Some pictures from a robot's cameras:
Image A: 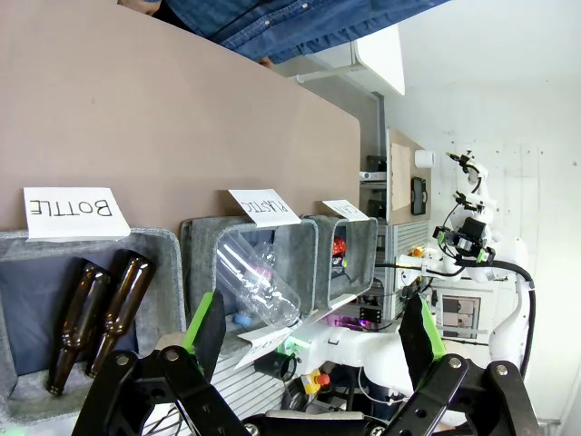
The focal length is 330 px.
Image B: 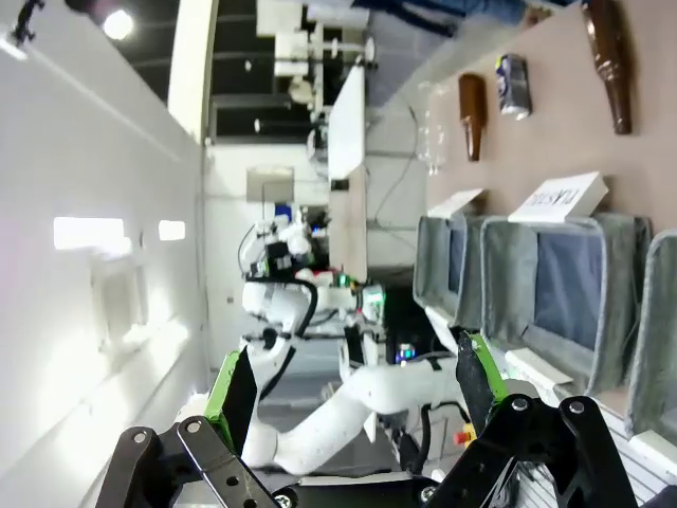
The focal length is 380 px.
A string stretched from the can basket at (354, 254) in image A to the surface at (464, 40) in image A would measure 8 ft.
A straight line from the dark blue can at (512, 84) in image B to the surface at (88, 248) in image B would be 9 ft long.
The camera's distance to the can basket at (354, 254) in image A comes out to 3 ft.
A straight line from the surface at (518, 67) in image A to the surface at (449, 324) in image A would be 8 ft long.
